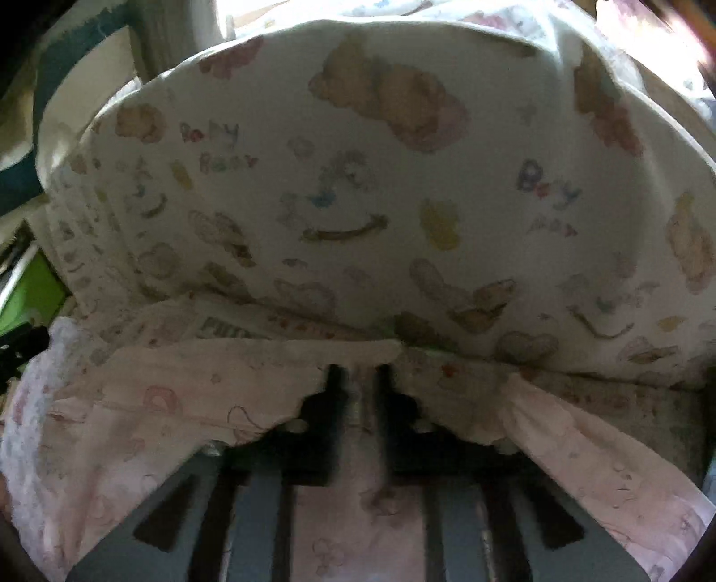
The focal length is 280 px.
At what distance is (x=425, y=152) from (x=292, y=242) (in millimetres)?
72

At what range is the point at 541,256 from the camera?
89mm

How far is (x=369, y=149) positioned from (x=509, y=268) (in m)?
0.069

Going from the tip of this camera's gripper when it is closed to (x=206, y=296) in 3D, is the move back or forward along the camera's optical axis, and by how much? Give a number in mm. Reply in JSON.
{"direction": "forward", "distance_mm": 42}

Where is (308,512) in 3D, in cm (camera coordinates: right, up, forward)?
(-2.0, -8.4, 8.5)

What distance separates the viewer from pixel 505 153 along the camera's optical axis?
0.070 metres

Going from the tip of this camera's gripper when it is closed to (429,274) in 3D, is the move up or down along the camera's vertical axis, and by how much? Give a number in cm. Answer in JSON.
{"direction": "up", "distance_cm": 4.8}

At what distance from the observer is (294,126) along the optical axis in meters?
0.081

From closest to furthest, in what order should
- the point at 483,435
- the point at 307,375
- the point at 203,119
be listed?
1. the point at 203,119
2. the point at 483,435
3. the point at 307,375

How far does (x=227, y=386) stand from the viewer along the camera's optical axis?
0.124 meters

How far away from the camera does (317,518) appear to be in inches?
3.29

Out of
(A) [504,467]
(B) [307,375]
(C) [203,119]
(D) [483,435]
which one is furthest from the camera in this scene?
(B) [307,375]

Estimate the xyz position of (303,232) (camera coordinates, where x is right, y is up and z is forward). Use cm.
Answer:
(-2.4, 3.0, 11.7)

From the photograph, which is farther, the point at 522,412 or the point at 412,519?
the point at 522,412

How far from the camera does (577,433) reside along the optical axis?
9.3cm

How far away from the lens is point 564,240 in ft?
0.271

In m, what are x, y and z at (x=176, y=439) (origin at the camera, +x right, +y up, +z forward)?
(-0.090, -0.068, 0.102)

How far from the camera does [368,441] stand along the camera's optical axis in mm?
107

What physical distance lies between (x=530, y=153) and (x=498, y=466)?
97 mm

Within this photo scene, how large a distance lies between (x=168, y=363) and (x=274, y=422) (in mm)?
79

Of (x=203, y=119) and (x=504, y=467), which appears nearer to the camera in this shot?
(x=504, y=467)

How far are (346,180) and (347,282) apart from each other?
5.1 centimetres

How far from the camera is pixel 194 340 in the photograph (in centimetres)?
14.3

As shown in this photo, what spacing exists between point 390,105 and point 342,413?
4.46 inches

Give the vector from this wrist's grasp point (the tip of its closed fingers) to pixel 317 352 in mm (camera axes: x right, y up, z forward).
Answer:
(-22, 11, 8)

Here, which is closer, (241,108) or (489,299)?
(241,108)

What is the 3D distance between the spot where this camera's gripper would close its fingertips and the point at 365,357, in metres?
0.011
